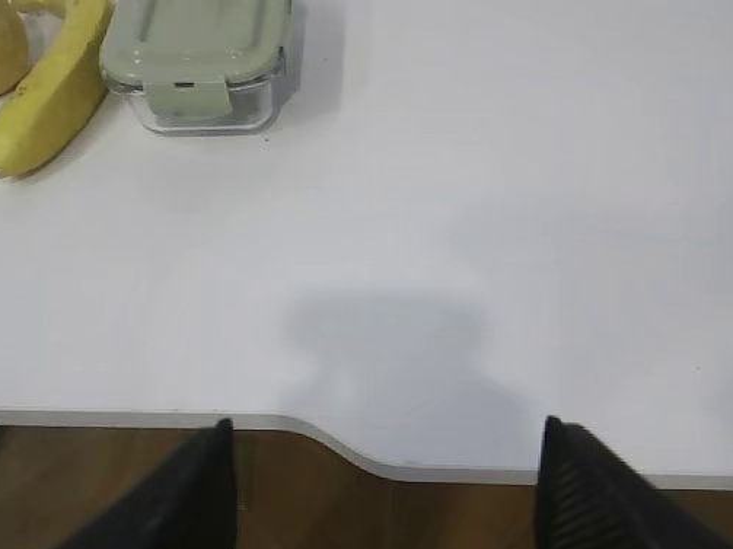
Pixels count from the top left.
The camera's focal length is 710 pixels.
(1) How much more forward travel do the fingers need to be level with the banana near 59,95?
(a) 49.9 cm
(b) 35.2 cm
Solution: b
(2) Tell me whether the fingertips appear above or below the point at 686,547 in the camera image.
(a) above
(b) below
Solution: a
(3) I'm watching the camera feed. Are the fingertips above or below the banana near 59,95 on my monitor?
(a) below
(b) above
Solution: a
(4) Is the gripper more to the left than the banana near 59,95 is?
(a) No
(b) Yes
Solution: a
